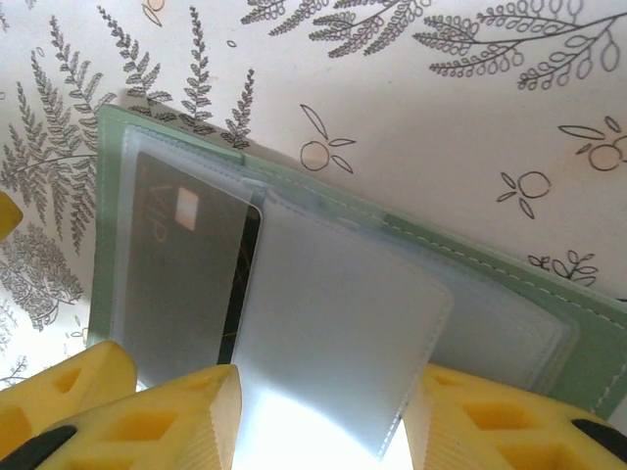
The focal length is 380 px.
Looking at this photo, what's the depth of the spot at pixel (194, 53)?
11.4 cm
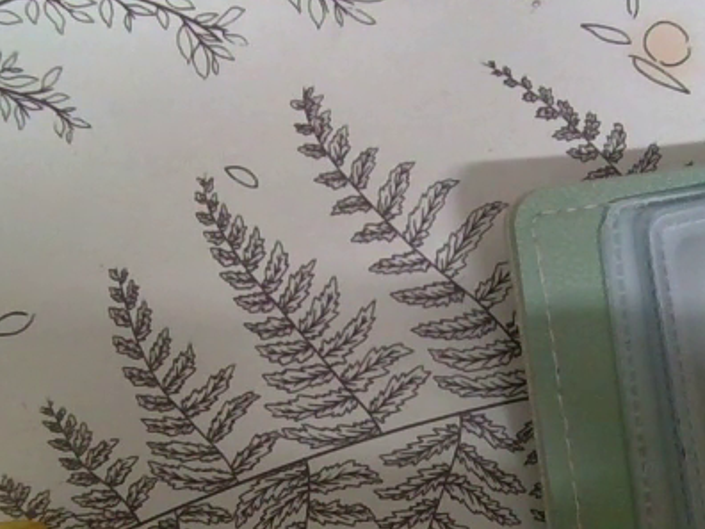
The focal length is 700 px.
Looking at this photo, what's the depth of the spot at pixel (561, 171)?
10.3 cm
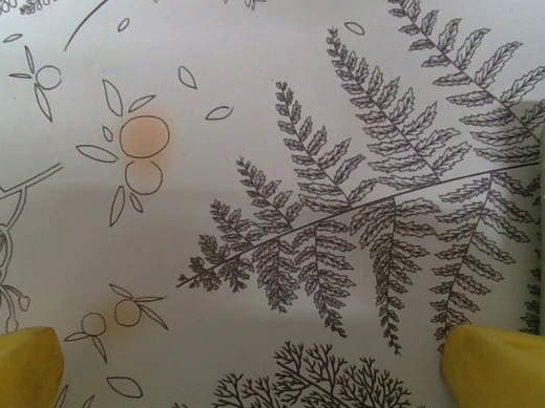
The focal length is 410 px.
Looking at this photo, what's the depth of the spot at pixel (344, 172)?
9.8 cm
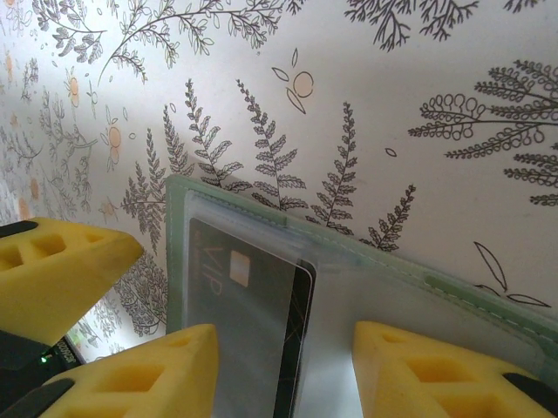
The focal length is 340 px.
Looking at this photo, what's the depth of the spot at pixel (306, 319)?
10.5 cm
